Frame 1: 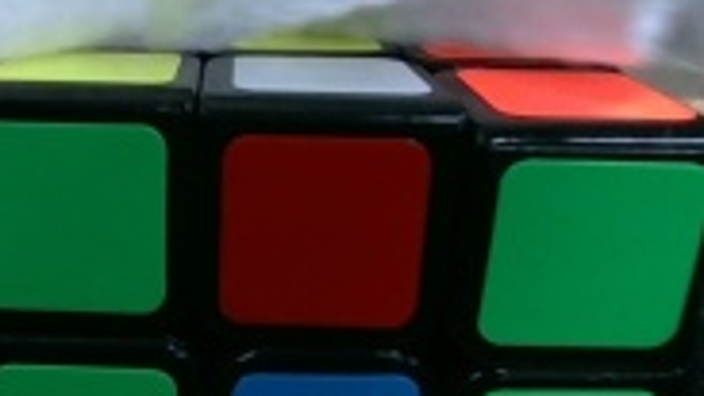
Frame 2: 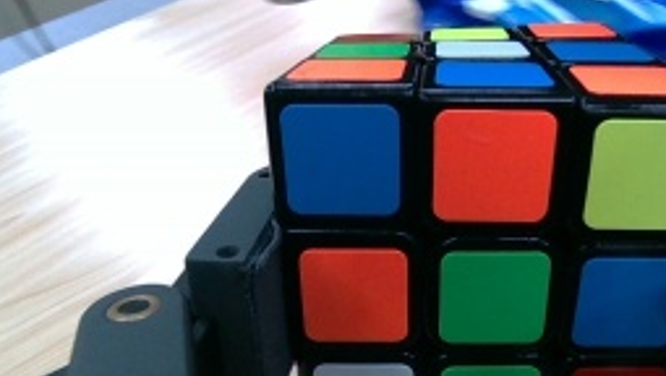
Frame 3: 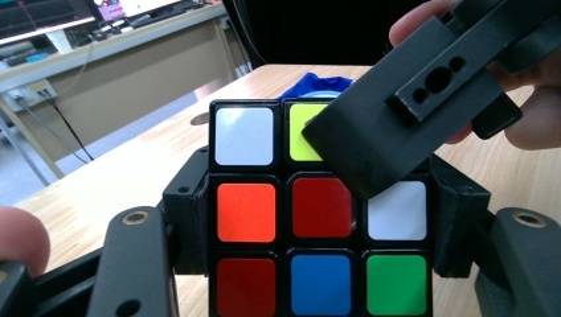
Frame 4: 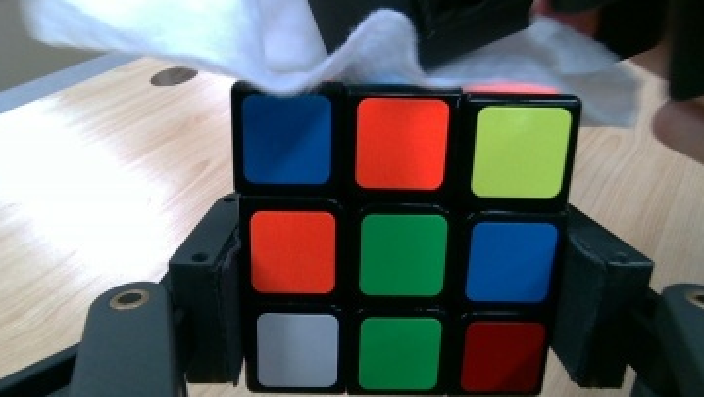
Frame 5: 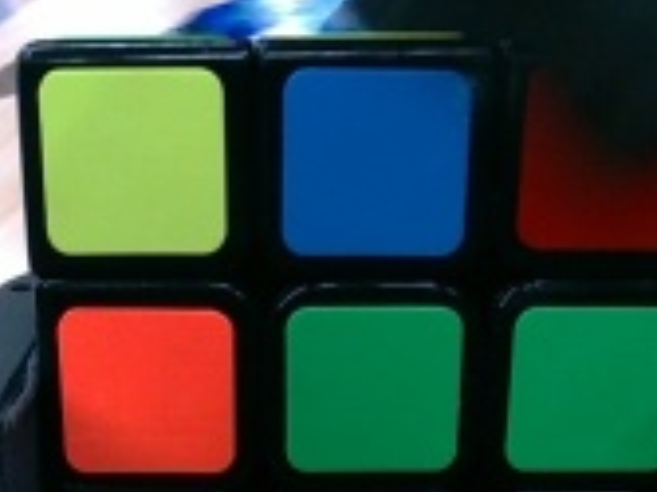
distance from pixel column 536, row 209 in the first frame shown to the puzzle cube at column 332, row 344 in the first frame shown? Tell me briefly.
Somewhere around 2.0 cm.
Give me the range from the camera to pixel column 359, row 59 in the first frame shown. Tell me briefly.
Estimated at 7.8 cm.
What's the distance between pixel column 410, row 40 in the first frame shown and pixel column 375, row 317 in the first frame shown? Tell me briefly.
It's about 4.3 cm.
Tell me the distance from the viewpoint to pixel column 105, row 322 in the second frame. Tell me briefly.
7.2 cm.
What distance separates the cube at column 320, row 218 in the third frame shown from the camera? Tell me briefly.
It's 8.1 cm away.
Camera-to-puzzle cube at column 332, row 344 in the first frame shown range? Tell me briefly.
It's 7.1 cm away.
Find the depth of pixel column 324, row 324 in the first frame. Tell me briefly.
Maybe 7.1 cm.
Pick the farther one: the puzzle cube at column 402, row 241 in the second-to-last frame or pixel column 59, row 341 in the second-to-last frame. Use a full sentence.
Pixel column 59, row 341 in the second-to-last frame lies farther out.
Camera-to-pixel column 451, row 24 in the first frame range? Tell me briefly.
Approximately 10.2 cm.
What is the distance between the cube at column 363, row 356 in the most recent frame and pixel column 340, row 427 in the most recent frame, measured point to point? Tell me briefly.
Looks like 0.8 cm.
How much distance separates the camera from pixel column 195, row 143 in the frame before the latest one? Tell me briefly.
It's roughly 33.2 cm from the lens.
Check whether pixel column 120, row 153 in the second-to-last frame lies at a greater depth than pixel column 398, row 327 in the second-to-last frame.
Yes.
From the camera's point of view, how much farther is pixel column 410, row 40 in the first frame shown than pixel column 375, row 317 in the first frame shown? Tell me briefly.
Just about 3.2 cm.
